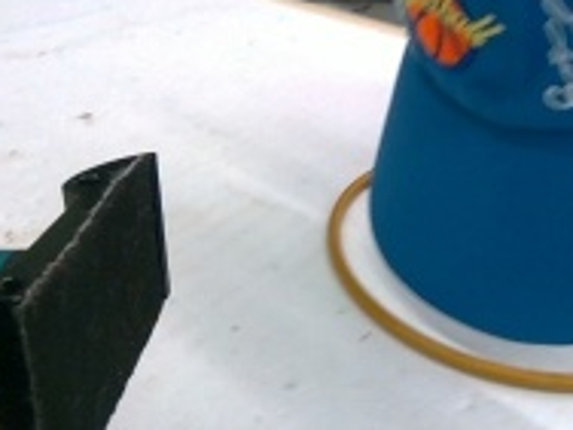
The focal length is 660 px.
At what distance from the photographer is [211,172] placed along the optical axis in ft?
1.045

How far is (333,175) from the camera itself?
31.5 cm

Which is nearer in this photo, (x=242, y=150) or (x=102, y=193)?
(x=102, y=193)

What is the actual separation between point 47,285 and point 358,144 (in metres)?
0.280

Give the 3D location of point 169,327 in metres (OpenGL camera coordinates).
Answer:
(-0.040, -0.039, -0.235)

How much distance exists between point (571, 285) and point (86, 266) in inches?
6.66

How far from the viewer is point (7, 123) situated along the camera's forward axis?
0.368m

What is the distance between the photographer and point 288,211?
295 mm

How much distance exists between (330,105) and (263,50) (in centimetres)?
10.1

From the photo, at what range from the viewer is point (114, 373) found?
86 millimetres

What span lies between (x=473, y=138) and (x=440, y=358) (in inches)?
2.87

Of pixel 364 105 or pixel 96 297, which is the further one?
pixel 364 105

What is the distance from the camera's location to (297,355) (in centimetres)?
22.3

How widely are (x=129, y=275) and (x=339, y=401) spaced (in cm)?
13.0

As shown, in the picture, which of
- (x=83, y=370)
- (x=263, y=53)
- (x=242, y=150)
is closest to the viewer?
(x=83, y=370)

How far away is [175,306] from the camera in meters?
0.244

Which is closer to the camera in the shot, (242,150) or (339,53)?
(242,150)

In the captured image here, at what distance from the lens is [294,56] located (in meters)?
0.451

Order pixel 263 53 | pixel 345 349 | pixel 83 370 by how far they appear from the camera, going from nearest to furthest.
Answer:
pixel 83 370, pixel 345 349, pixel 263 53

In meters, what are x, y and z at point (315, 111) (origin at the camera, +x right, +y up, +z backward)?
(0.017, 0.059, -0.373)

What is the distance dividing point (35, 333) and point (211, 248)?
0.204 m

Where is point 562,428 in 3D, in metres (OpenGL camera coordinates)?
(0.081, -0.062, -0.191)

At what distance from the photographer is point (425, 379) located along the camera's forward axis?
8.30 inches
